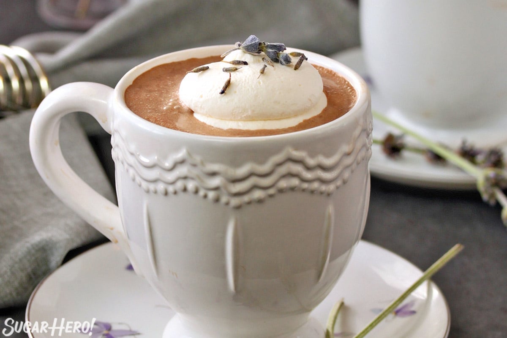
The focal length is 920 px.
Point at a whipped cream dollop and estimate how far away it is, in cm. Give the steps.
Location: (253, 93)
Edge pixels: (179, 93), (323, 93)
Span in pixels = 323 - 179 = 144 px
True span ≈ 4.7 cm
Depth = focal length * true span / span in pixels = 920 * 4.7 / 144 = 30.0 cm
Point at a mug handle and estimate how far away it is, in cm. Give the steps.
Location: (63, 170)
Edge pixels: (56, 88), (134, 269)
Span in pixels = sqrt((134 - 56)^2 + (269 - 88)^2) = 197 px
True span ≈ 7.1 cm
Depth = focal length * true span / span in pixels = 920 * 7.1 / 197 = 33.2 cm
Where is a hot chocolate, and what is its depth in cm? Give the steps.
Location: (181, 117)
Edge pixels: (124, 96), (352, 104)
Span in pixels = sqrt((352 - 124)^2 + (104 - 96)^2) = 228 px
True span ≈ 7.9 cm
Depth = focal length * true span / span in pixels = 920 * 7.9 / 228 = 31.9 cm
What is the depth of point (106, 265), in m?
0.376
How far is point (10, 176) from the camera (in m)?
0.417
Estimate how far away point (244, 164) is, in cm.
28.3
